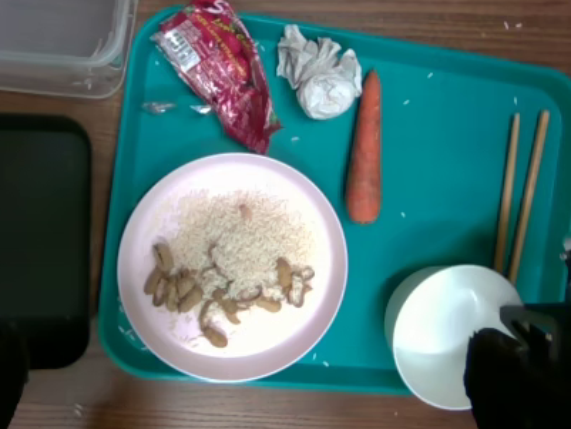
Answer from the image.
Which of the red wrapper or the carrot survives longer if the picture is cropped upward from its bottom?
The red wrapper
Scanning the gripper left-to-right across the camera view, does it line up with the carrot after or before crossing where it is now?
After
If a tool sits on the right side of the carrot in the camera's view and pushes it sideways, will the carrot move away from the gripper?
No
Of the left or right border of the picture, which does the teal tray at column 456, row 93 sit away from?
Left
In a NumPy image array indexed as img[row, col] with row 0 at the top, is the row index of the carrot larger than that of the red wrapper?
Yes
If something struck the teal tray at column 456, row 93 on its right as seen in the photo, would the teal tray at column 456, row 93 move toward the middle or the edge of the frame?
The middle
